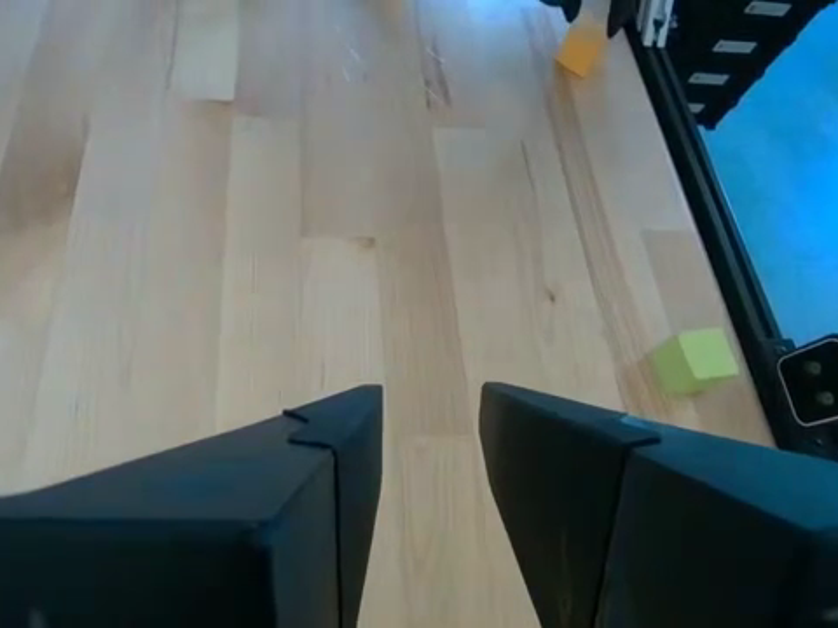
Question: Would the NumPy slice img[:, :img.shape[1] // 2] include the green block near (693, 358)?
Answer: no

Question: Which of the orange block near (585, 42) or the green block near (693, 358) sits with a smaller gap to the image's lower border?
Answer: the green block

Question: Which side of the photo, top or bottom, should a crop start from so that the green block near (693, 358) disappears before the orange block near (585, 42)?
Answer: bottom

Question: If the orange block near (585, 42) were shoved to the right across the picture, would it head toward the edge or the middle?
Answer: the edge

